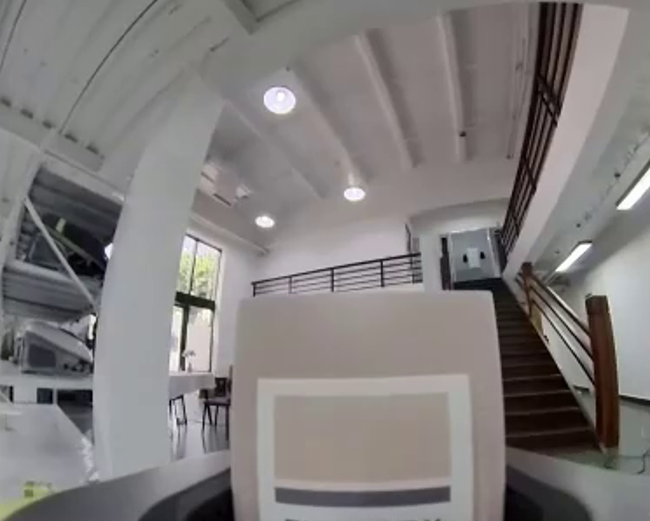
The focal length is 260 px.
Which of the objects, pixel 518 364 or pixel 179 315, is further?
pixel 179 315

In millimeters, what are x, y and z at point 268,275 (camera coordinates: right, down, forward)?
(-1749, 436, 8151)

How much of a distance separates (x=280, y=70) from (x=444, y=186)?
4.748 m

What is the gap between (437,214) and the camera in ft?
22.194

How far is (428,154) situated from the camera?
674.5cm

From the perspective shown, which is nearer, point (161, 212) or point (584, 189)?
point (161, 212)

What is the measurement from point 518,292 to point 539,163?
2788 millimetres

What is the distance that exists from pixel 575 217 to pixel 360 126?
4.927m

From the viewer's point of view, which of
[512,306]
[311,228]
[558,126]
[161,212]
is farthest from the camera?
[311,228]

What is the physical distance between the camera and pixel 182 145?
1259mm

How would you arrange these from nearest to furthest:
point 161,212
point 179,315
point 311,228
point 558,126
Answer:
point 161,212
point 558,126
point 179,315
point 311,228

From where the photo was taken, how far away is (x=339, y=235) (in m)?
7.575

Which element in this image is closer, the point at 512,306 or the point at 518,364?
the point at 518,364

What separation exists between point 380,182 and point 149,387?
753.4 cm

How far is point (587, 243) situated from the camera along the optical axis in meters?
2.559

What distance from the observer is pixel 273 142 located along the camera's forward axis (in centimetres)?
583.8

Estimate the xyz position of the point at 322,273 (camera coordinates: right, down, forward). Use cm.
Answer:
(-7.8, 36.3, 742.5)

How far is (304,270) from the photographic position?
768.0cm

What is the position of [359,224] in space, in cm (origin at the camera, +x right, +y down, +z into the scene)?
(93.9, -101.6, 741.7)

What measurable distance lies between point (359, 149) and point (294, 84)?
244.0 cm

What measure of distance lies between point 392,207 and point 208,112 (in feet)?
20.587

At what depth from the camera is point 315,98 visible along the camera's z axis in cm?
540.4

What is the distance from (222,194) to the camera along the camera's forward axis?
6.188 meters
